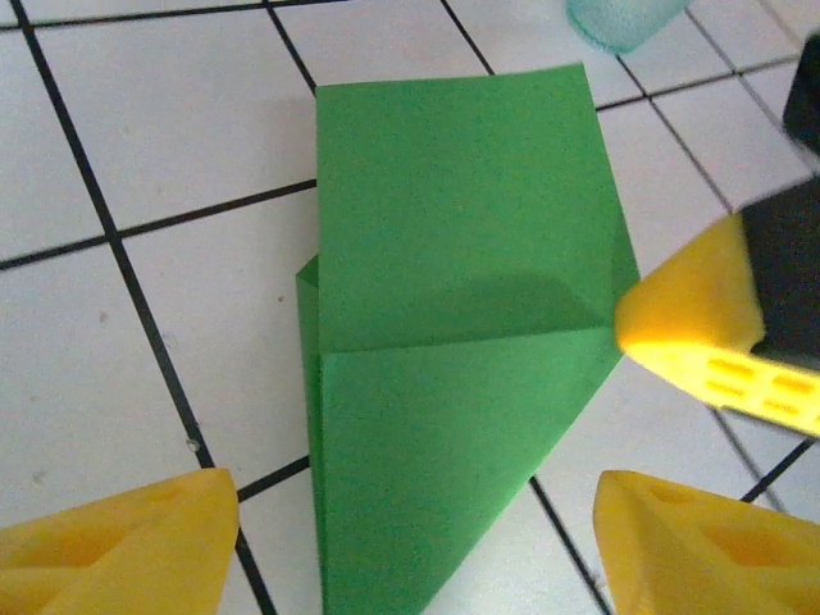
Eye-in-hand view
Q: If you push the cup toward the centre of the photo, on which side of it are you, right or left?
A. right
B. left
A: A
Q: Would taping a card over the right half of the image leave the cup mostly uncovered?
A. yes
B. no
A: B
